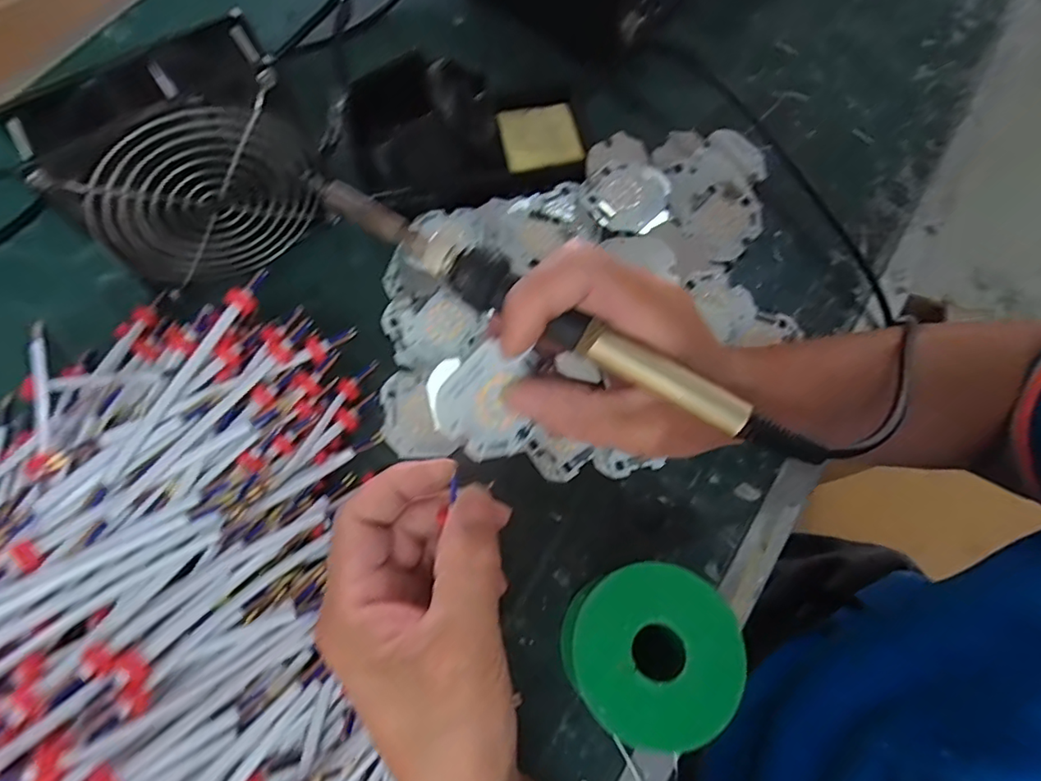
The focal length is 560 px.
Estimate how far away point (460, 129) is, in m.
0.309
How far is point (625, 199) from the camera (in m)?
0.349
